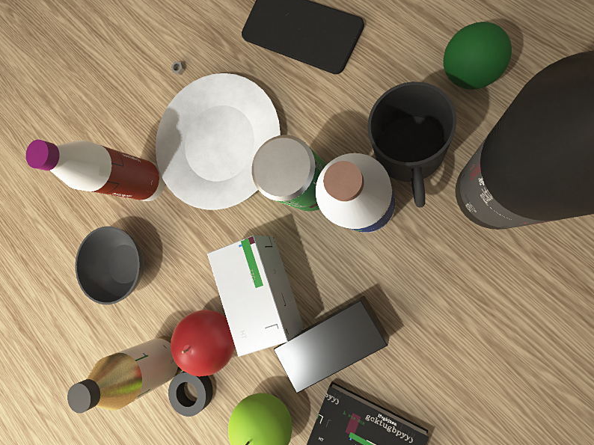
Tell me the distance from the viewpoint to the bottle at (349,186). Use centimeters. 28.9 cm
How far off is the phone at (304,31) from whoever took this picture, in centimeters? 49.4 cm
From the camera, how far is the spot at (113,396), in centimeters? 41.1 cm
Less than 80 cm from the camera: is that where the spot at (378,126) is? yes
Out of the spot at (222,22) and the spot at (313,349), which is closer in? the spot at (313,349)
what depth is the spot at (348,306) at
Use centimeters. 42.6 cm
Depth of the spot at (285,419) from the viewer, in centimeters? 43.6 cm
